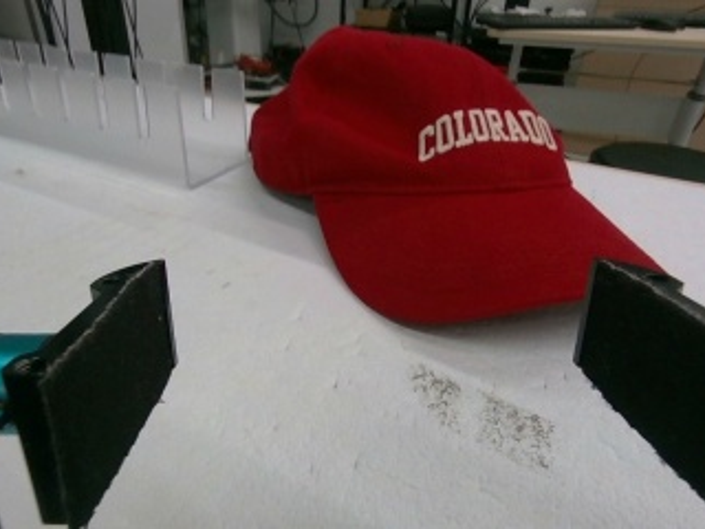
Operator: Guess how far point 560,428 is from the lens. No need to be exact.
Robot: 7 in
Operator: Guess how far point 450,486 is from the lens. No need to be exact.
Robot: 6 in
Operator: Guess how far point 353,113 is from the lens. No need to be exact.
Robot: 10 in
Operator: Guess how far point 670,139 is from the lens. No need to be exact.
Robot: 69 in
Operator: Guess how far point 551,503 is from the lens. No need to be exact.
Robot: 6 in
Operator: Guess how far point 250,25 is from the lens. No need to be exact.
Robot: 118 in
